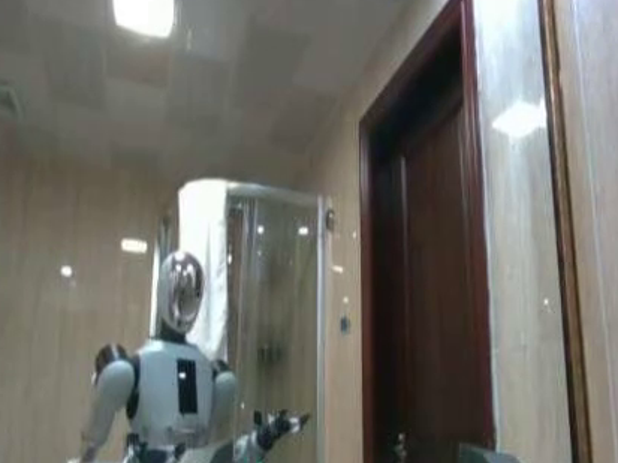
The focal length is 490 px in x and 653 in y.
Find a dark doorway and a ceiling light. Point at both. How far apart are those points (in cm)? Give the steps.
Dark doorway: at (427, 274), depth ≈ 166.3 cm
Ceiling light: at (145, 6), depth ≈ 86.0 cm
Gap across the image ≈ 74.6 cm
Depth gap = 166.3 − 86.0 = 80.3 cm
Total distance = √(gap across the image² + depth gap²) = √(74.6² + 80.3²) = 109.6 cm
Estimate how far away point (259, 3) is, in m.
0.90
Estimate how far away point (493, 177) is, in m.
1.38
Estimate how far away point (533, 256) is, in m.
1.22
